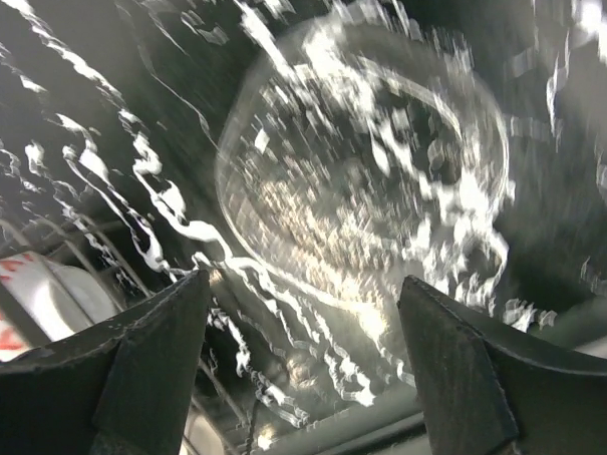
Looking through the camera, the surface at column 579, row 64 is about 0.19 metres away.
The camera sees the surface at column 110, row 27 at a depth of 0.23 metres.
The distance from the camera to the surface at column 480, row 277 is 0.23 metres.
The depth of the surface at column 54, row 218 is 0.29 metres.
